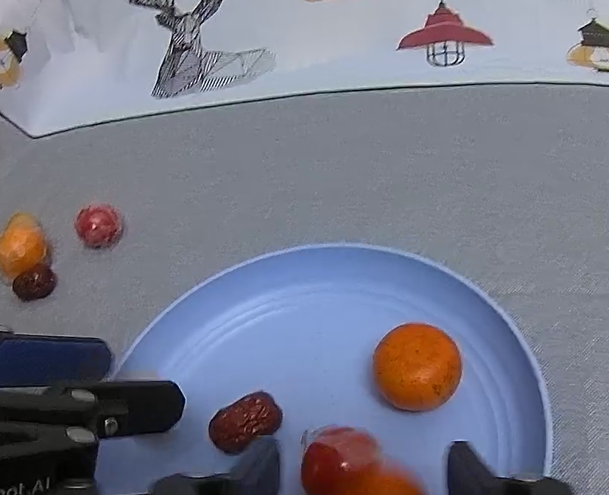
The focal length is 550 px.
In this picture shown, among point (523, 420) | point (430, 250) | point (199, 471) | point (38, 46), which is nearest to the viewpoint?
point (523, 420)

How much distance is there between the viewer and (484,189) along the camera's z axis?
0.326 m

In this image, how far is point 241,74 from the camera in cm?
49.4

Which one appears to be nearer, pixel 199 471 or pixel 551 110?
pixel 199 471

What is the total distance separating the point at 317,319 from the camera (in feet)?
0.903

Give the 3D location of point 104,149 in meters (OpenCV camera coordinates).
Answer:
(-0.179, -0.090, 0.467)

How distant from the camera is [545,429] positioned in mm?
188

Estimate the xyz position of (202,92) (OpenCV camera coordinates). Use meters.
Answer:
(-0.095, -0.144, 0.492)

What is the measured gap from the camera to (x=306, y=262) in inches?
11.15

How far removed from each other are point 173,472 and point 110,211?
0.198 meters

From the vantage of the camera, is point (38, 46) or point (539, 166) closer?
point (539, 166)

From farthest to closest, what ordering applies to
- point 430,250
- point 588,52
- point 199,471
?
point 588,52, point 430,250, point 199,471

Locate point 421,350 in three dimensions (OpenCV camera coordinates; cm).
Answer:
(4.8, 4.2, 22.1)

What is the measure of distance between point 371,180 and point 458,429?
0.183m

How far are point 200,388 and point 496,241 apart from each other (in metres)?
0.177

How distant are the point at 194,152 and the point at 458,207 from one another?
214 millimetres

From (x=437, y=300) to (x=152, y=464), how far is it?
15.5 centimetres

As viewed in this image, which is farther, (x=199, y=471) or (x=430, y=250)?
(x=430, y=250)

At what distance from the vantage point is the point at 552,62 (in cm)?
41.2

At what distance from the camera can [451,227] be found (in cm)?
30.9

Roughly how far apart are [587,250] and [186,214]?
25.5 centimetres

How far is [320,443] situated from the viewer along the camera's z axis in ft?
0.674

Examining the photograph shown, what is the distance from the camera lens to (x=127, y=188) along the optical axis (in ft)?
1.363
